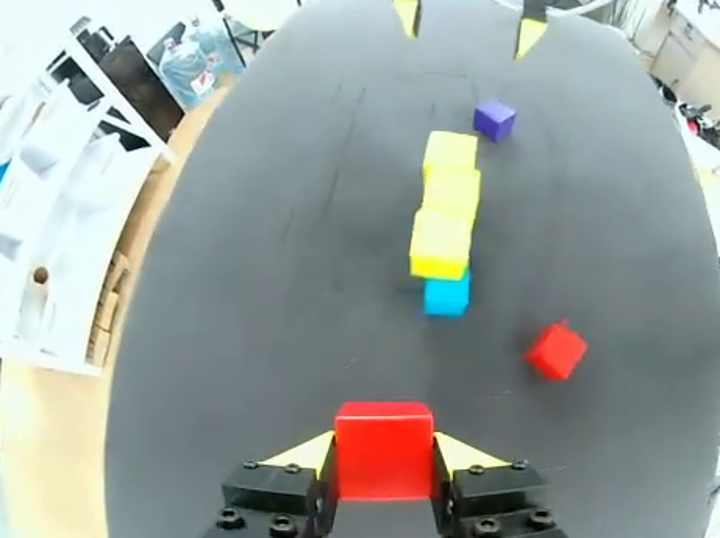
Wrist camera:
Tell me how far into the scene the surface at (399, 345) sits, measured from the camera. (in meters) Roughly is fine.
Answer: 0.25 m
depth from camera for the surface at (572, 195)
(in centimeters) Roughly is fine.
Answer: 27 cm
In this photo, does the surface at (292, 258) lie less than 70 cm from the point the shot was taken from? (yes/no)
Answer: yes
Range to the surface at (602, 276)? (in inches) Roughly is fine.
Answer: 9 in
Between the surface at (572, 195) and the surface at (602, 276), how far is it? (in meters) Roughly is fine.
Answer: 0.09 m
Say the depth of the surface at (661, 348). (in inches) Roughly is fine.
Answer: 8 in
